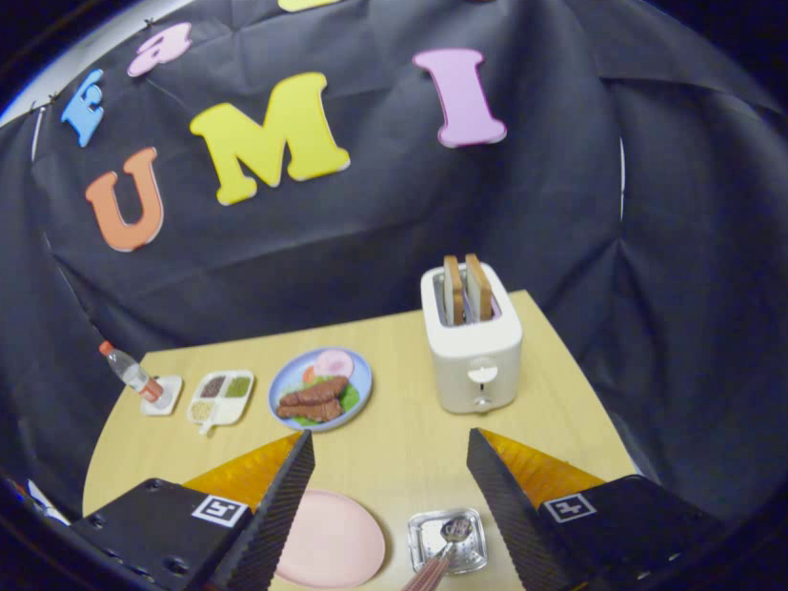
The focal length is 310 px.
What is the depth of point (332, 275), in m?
0.77
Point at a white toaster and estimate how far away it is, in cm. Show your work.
Location: (476, 349)
Endpoints: (429, 345), (521, 327)
Span in the image = √((521 - 429)² + (345 - 327)²) = 94 px
Physical span ≈ 11.5 cm
Depth = focal length × physical span / span in the image = 310 × 11.5 / 94 = 37.9 cm
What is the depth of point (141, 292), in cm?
70.0
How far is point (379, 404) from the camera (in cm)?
48.4
